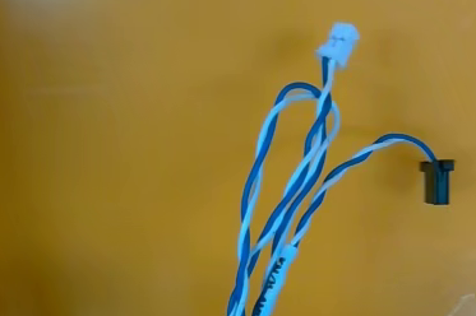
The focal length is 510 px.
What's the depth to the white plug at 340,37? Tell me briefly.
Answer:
The camera is 117 millimeters from the white plug at 340,37.
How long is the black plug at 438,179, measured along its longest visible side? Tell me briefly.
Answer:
11 millimeters, roughly.
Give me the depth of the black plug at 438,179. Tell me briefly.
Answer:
123 millimeters, roughly.
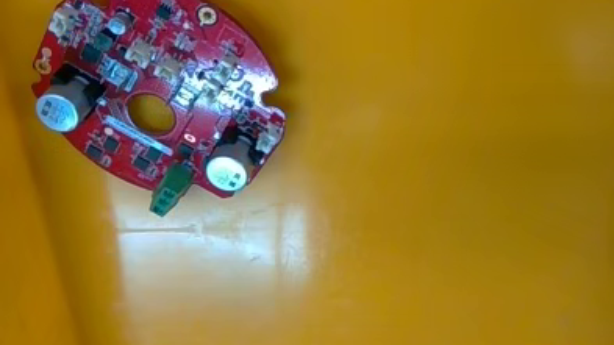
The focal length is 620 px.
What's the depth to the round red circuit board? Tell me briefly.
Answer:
The camera is 224 millimeters from the round red circuit board.
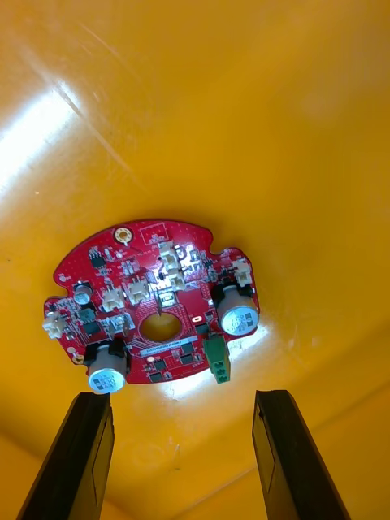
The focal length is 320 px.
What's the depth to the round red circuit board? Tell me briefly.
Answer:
The camera is 139 millimeters from the round red circuit board.
